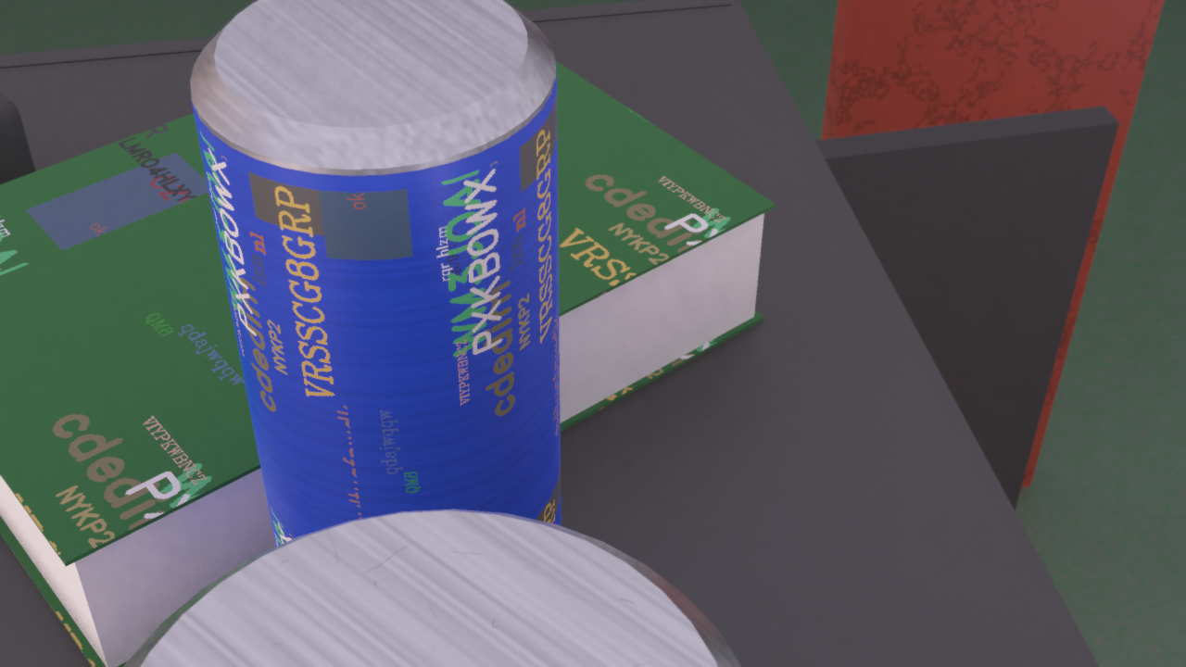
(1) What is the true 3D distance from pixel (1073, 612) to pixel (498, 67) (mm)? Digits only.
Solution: 2026
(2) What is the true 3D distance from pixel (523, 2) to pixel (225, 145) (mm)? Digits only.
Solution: 3250
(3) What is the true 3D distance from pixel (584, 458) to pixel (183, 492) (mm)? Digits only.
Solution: 95
